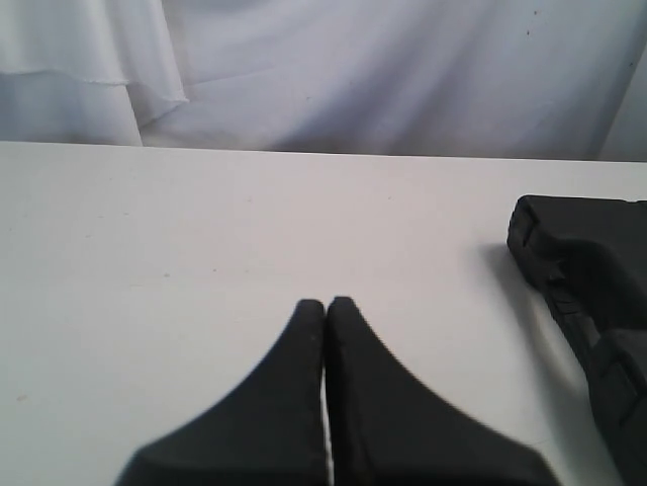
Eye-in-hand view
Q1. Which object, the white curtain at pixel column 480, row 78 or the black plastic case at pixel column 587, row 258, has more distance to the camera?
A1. The white curtain.

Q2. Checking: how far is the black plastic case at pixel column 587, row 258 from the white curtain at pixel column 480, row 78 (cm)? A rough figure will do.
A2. About 49cm.

